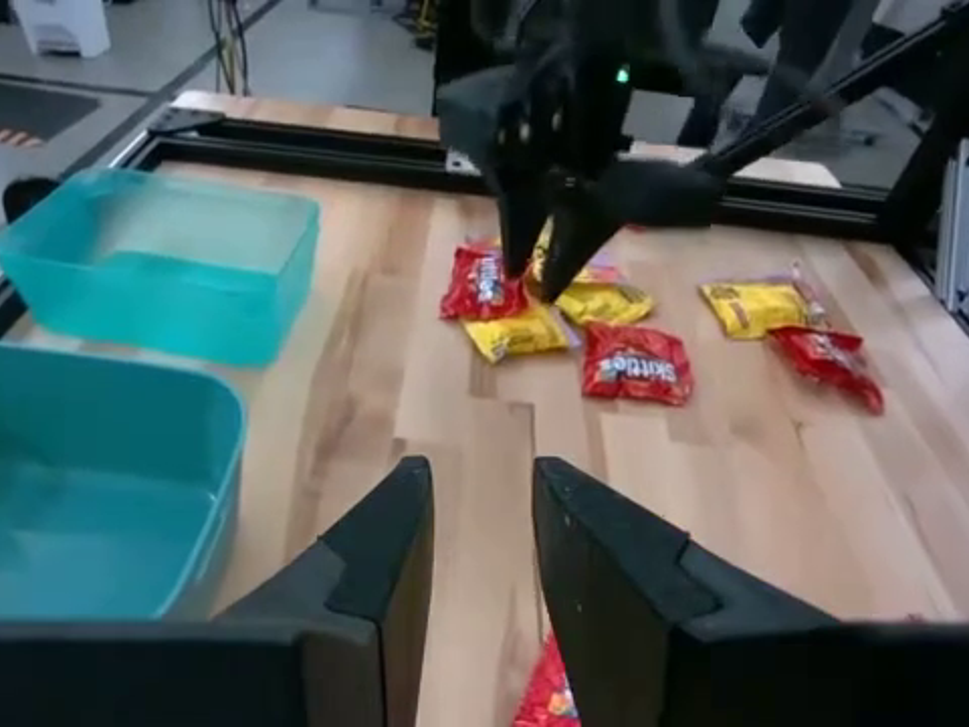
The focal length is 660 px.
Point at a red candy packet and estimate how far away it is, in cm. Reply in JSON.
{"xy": [636, 362], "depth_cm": 45.5}
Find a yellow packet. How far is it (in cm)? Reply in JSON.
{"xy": [529, 332], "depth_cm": 46.4}
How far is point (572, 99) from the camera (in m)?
0.33
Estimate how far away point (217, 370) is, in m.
0.43
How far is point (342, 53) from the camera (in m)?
3.33
